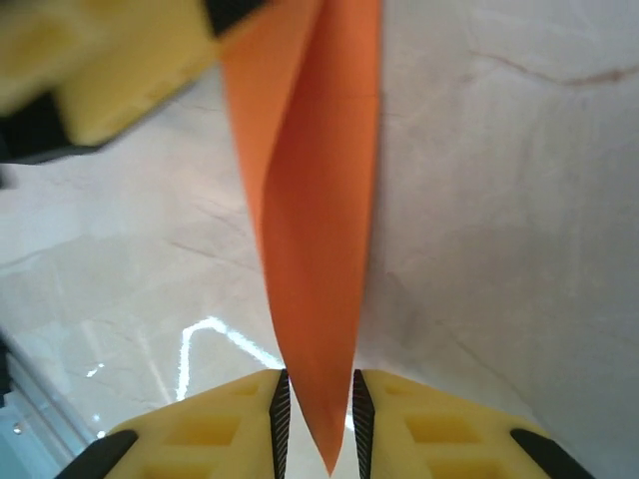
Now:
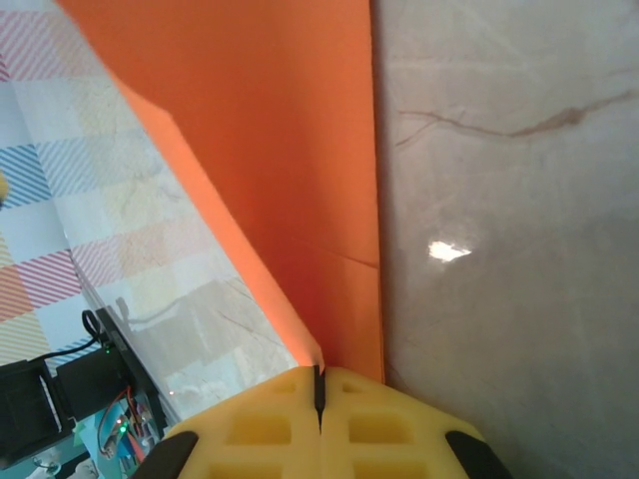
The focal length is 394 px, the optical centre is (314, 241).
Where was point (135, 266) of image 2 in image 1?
[26, 190]
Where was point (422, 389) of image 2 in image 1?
[420, 293]
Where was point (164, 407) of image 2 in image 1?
[14, 369]
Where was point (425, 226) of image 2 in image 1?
[467, 149]
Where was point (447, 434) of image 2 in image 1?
on the gripper
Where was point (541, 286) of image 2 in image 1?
[555, 198]
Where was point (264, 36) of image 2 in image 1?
out of view
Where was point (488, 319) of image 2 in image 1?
[503, 226]
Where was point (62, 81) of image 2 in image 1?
out of view
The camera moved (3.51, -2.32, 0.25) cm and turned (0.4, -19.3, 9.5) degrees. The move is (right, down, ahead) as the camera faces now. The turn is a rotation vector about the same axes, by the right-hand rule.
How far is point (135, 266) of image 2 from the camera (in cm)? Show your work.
Match in image 1: (26, 190)
Lens distortion: small
Corrected for the turn = (26, 190) rotated by (-0.4, 19.3, -9.5) degrees = (191, 231)
Disparity in x = 191 - 135 = 56 px
Pixels from centre = 191 - 314 = -123 px
Depth = (focal length · move right - pixels from centre · move ahead) / disparity = (394 · 3.51 - (-123) · 0.25) / 56 = (1382.94 - (-30.75)) / 56 = 1413.69 / 56 = 25.2 cm
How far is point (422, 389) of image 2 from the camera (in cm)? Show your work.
Match in image 1: (420, 293)
Lens distortion: small
Corrected for the turn = (420, 293) rotated by (-0.4, 19.3, -9.5) degrees = (592, 271)
Disparity in x = 592 - 422 = 170 px
Pixels from centre = 592 - 314 = 278 px
Depth = (focal length · move right - pixels from centre · move ahead) / disparity = (394 · 3.51 - 278 · 0.25) / 170 = (1382.94 - 69.5) / 170 = 1313.44 / 170 = 7.7 cm
